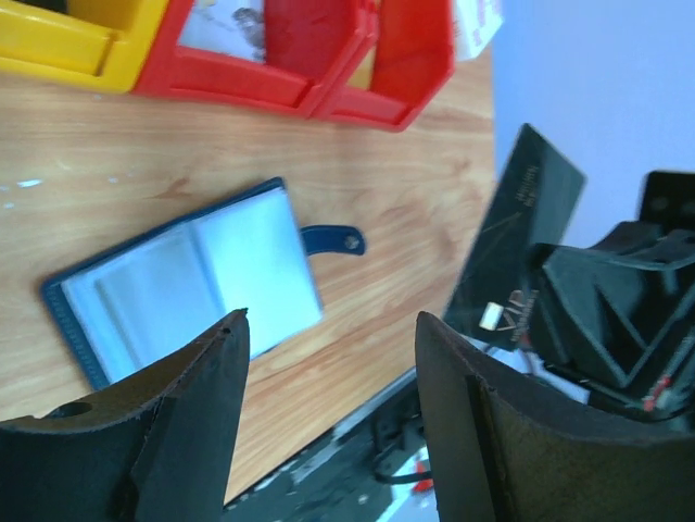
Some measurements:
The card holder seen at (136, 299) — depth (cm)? About 23.7 cm from the camera.
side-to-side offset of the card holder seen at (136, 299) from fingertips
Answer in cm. From here, 10.0 cm to the left.
